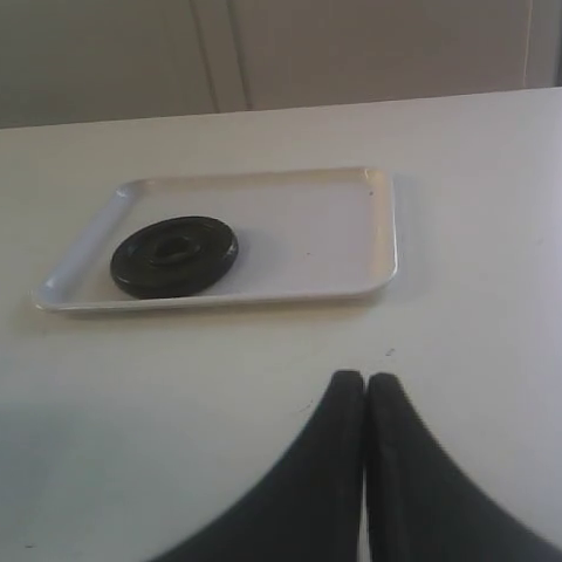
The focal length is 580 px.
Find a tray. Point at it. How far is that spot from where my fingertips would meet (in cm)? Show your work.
Where the fingertips would meet: at (362, 409), depth ≈ 12.0 cm
Tray: at (308, 228), depth ≈ 47.4 cm
Ahead = object depth − fingertip depth = 47.4 − 12.0 = 35.4 cm
Right of the fingertips ≈ -4.6 cm
Down from the fingertips ≈ -5.5 cm
Straight-line distance = √(ahead² + right² + down²) = √(35.4² + (-4.6)² + (-5.5)²) = 36.1 cm
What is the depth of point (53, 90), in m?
0.815
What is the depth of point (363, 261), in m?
0.431
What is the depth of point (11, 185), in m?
0.600
